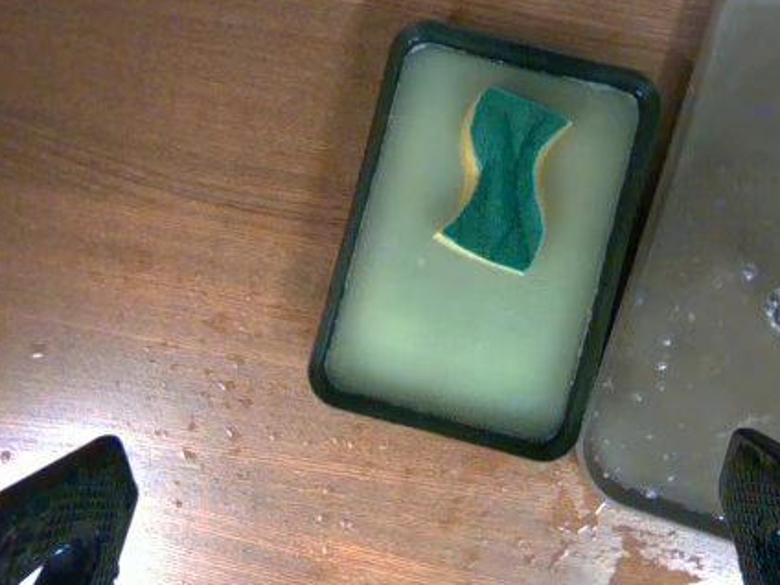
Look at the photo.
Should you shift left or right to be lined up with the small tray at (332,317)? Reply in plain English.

Easy: left.

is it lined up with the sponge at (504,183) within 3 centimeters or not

No

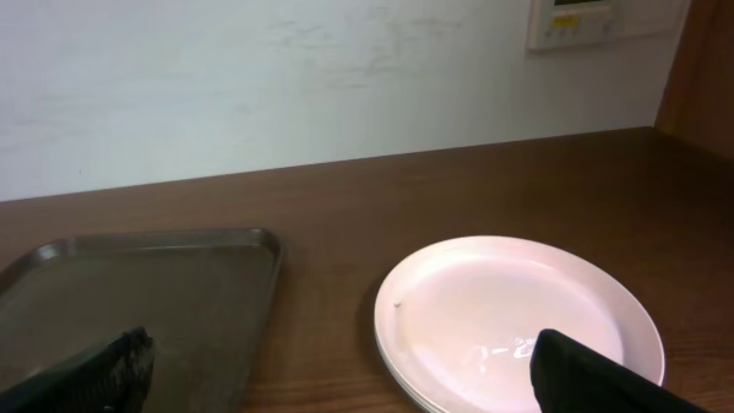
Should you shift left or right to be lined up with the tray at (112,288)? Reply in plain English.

Easy: left.

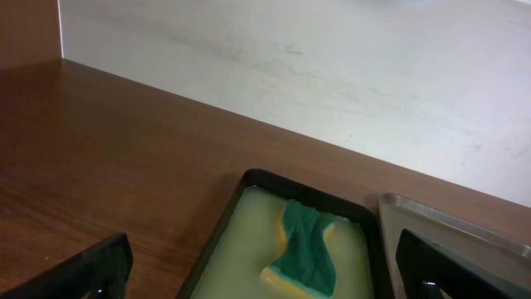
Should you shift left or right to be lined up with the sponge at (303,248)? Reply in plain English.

Easy: right.

